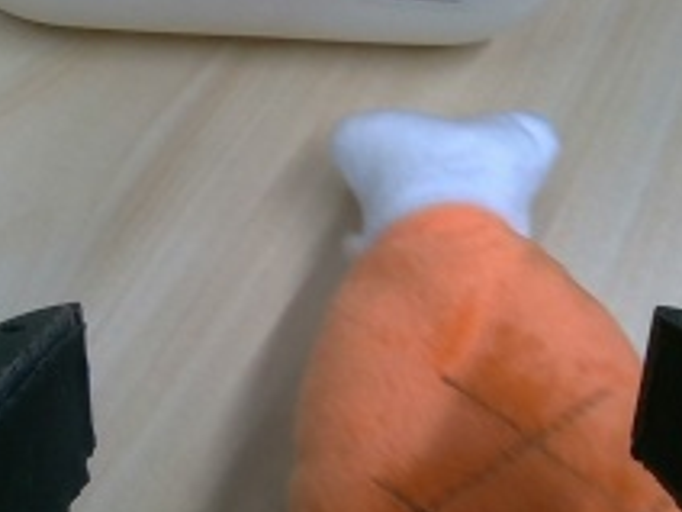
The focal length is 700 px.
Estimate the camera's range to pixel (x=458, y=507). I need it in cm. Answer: 11.3 centimetres
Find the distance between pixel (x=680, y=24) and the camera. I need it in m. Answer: 0.236 metres
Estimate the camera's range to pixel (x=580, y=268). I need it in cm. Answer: 19.1 centimetres
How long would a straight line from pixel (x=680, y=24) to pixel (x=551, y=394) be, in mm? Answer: 167 millimetres
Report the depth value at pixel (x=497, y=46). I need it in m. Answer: 0.217 metres
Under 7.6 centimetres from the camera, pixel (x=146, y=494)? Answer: No
